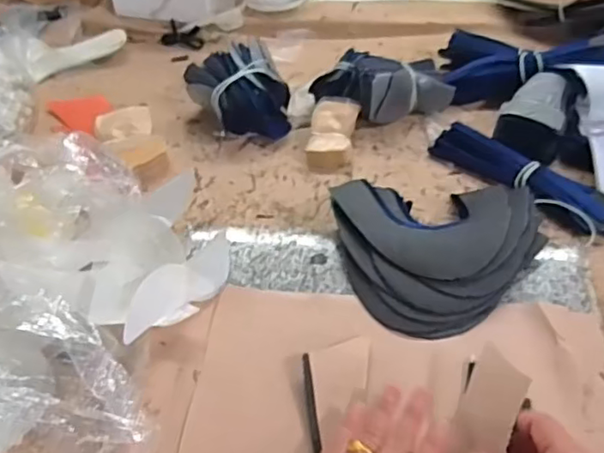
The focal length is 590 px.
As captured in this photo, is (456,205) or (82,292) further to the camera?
(456,205)

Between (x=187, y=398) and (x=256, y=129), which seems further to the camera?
(x=256, y=129)

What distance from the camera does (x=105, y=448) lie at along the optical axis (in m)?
0.439

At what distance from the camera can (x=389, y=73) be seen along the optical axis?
0.678 metres

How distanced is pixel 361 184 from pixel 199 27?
16.51 inches

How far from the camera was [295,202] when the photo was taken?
2.147 feet

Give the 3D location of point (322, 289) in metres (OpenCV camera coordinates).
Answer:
(0.019, 0.059, 0.548)

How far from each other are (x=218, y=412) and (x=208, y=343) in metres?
0.065

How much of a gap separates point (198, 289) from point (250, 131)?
0.252 metres

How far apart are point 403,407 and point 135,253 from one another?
0.881 feet

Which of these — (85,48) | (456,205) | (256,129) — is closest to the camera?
(456,205)

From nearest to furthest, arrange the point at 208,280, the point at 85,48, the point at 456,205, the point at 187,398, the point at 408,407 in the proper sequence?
the point at 408,407, the point at 187,398, the point at 208,280, the point at 456,205, the point at 85,48

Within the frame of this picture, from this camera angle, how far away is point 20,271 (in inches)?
19.87

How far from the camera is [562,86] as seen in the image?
2.221 ft

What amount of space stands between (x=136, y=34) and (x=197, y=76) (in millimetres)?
230

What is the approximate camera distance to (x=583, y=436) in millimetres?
441

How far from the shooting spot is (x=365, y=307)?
20.82 inches

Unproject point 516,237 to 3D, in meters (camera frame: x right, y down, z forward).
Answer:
(0.198, 0.010, 0.542)

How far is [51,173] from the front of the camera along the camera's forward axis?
1.840 ft

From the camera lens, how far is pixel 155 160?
688mm

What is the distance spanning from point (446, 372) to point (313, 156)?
304mm

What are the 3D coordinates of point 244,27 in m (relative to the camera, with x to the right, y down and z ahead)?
(-0.084, -0.289, 0.861)
